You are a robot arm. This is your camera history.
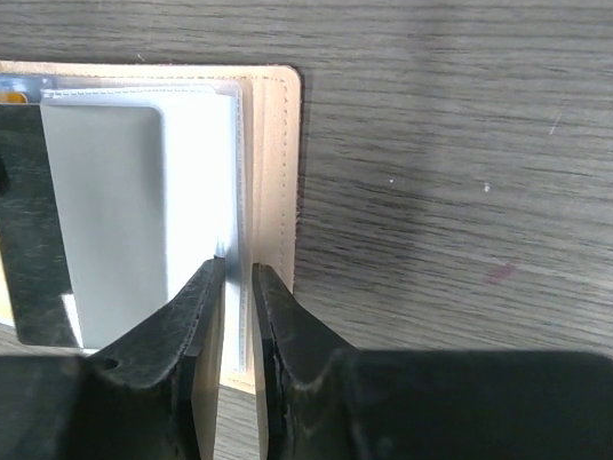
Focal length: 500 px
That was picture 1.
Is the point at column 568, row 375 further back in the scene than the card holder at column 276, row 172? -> Nope
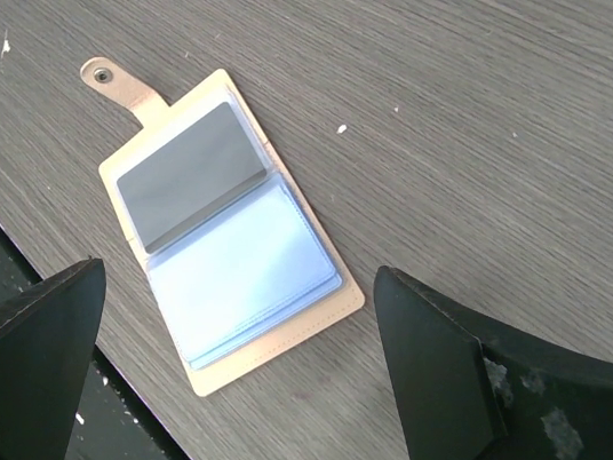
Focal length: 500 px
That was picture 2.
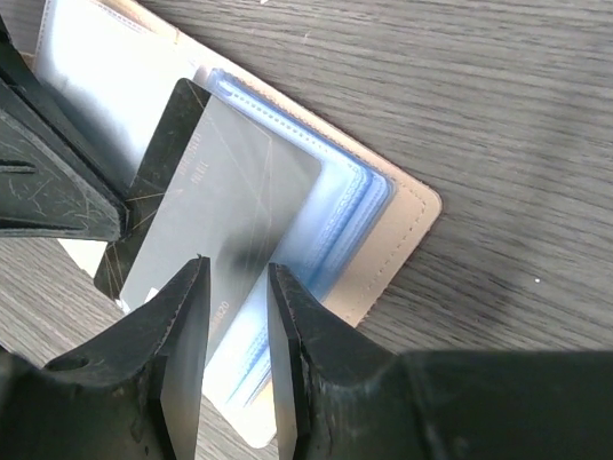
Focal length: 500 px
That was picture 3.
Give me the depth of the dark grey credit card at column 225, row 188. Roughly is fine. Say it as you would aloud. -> One hundred fifty-four millimetres
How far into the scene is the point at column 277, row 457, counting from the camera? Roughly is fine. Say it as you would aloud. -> One hundred seventy-one millimetres
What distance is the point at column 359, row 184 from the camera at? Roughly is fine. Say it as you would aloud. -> One hundred thirty-nine millimetres
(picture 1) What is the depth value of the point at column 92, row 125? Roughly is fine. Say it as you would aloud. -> One hundred thirty-seven millimetres
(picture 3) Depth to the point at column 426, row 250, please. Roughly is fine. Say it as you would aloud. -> One hundred forty-one millimetres
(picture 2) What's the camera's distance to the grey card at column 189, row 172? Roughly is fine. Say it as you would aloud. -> Two hundred seventy-seven millimetres
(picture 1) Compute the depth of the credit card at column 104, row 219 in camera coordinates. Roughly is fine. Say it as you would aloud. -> One hundred forty-seven millimetres
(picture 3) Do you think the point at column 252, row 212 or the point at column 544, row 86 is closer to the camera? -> The point at column 544, row 86
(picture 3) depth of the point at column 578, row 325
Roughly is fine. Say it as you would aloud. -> One hundred twenty-seven millimetres
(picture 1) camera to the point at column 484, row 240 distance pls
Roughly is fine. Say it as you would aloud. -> One hundred thirty-four millimetres
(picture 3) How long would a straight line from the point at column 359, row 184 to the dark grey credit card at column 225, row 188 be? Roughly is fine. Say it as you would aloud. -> Forty-two millimetres
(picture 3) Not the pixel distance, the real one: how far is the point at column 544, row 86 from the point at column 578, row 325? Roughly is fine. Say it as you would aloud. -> Fifty-eight millimetres
